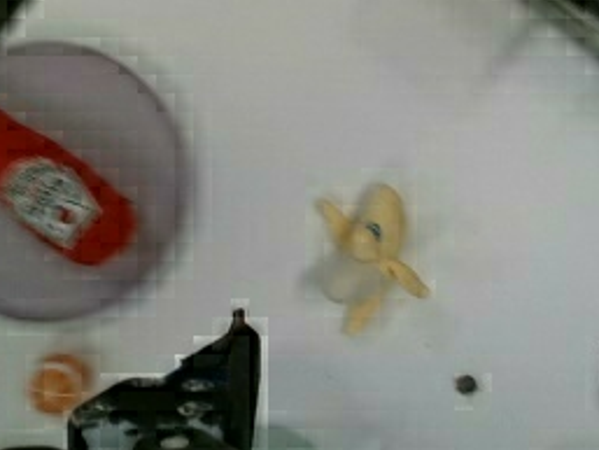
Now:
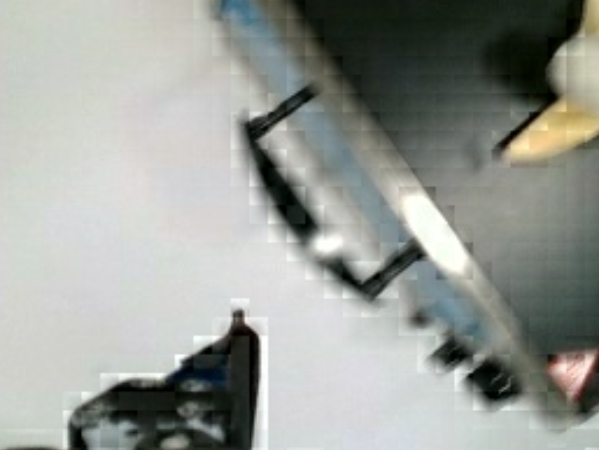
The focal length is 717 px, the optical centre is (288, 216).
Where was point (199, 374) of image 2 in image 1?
on the gripper
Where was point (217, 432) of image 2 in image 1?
on the gripper
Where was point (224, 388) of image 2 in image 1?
on the gripper
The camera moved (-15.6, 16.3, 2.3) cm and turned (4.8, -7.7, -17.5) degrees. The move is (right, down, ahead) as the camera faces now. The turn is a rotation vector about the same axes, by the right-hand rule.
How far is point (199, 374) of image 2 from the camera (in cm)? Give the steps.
In image 1: it moves with the camera, so can't triangulate
Depth by eye ≈ 12.5 cm
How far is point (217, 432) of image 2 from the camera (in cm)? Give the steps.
In image 1: it moves with the camera, so can't triangulate
Depth by eye ≈ 10.7 cm
